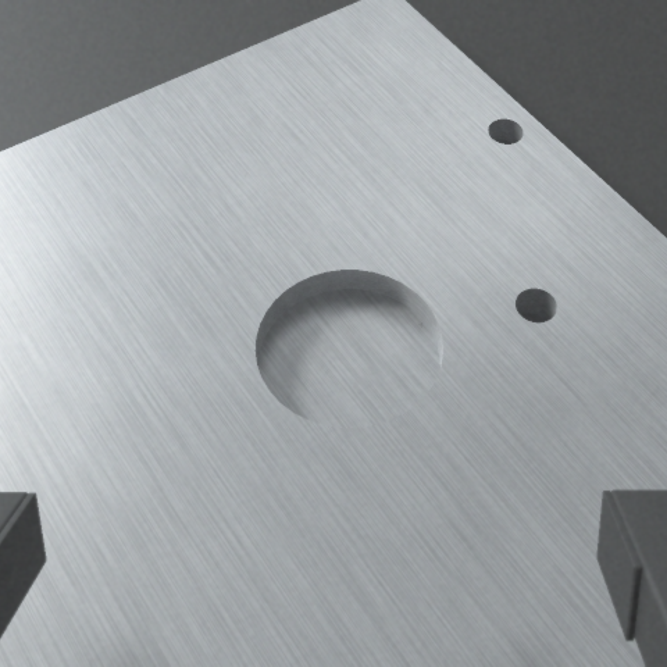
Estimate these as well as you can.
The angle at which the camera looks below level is 57°.
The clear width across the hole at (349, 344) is 42 mm.
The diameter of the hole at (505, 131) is 10 mm.
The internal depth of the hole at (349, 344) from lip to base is 8 mm.
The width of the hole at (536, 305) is 10 mm.
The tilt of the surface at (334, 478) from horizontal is 0°.
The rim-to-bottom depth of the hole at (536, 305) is 10 mm.
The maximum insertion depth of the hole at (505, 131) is 8 mm.
